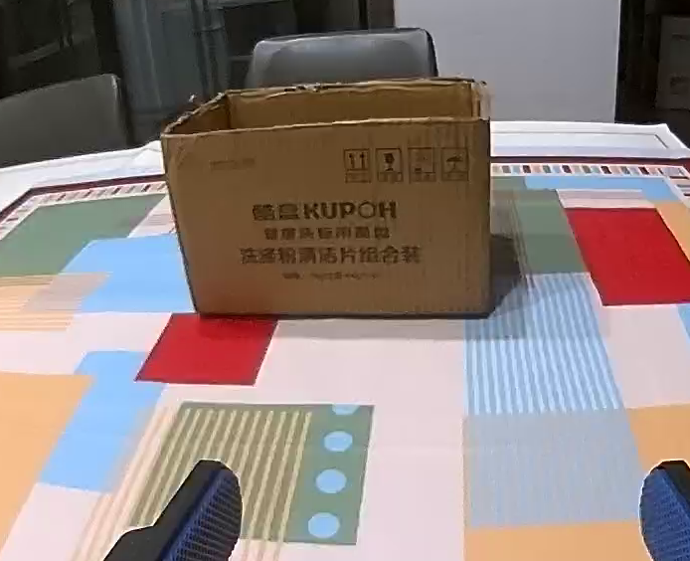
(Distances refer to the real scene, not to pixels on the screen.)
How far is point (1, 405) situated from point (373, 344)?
301 mm

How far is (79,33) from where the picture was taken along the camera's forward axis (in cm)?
178.9

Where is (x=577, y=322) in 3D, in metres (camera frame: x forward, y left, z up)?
(0.430, -0.171, -0.031)

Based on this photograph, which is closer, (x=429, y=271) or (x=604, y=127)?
(x=429, y=271)

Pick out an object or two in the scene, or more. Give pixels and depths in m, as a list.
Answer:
- box (333, 199): 0.418 m

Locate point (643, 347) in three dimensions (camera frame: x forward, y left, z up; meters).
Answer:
(0.395, -0.210, -0.047)

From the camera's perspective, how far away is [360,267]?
0.441 m

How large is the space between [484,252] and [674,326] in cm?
15.7

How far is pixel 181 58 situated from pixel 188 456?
1665mm

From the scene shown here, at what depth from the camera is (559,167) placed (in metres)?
0.699

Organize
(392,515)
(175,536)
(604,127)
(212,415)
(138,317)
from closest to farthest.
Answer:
1. (175,536)
2. (392,515)
3. (212,415)
4. (138,317)
5. (604,127)

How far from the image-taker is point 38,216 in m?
0.770

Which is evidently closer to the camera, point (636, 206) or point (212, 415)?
point (212, 415)

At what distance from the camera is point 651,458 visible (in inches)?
12.22

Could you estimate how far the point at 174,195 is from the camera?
1.443ft

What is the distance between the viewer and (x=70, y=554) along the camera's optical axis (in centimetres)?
30.4

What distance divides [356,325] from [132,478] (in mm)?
200

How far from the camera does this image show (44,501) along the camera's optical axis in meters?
0.338
